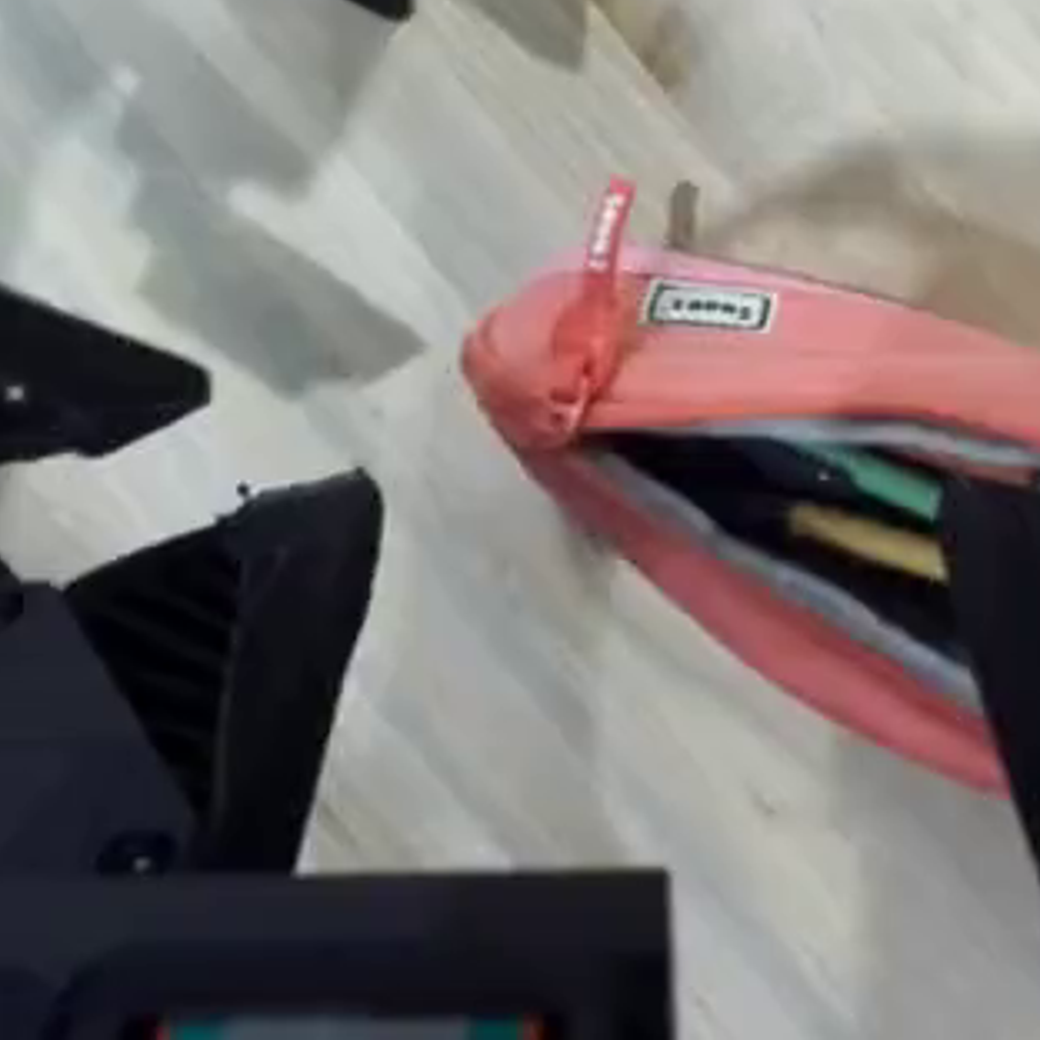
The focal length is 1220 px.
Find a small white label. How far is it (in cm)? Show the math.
Position in the image: (685, 305)
Endpoints: (649, 301), (775, 310)
Span in the image = √((775 − 649)² + (310 − 301)²) = 126 px
True span ≈ 3.5 cm
Distance = focal length × true span ÷ span in the image = 1220 × 3.5 ÷ 126 = 33.9 cm
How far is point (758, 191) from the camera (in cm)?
36.7
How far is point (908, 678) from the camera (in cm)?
30.2
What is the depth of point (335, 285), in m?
0.40
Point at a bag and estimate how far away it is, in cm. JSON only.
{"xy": [738, 408], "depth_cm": 28.7}
